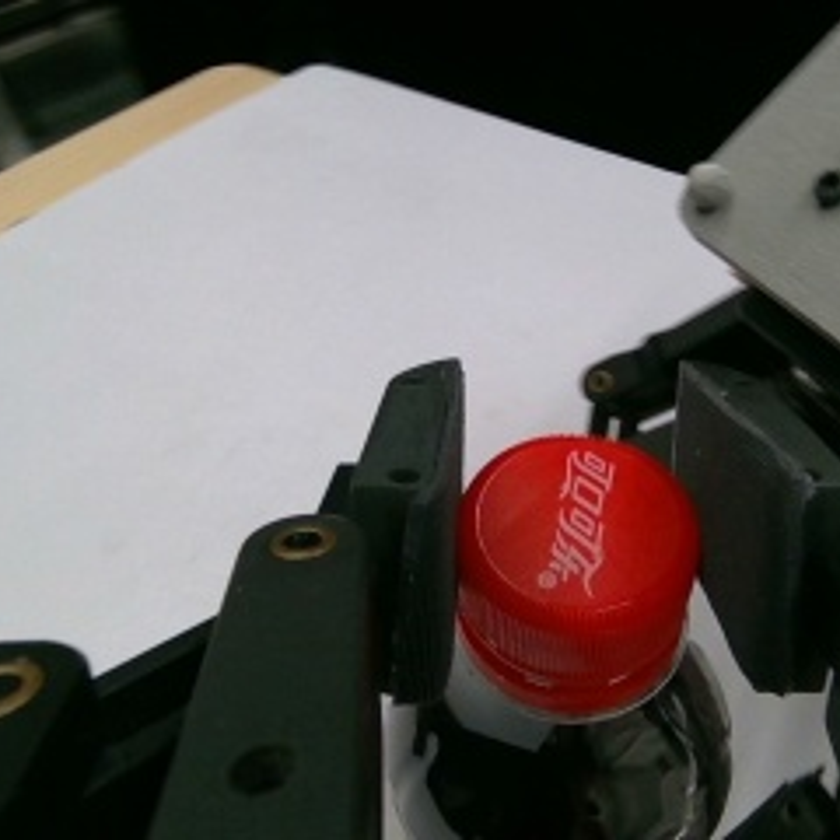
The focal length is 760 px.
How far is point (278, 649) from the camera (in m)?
0.060
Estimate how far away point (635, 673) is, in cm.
9.2
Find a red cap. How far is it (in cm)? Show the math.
Position in the image: (575, 554)
Edges: (579, 435), (579, 722)
Size in the image = 722 - 435 = 287 px
True size ≈ 3.6 cm
Depth = focal length * true size / size in the image = 760 * 3.6 / 287 = 9.5 cm
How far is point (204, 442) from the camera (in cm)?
33.8
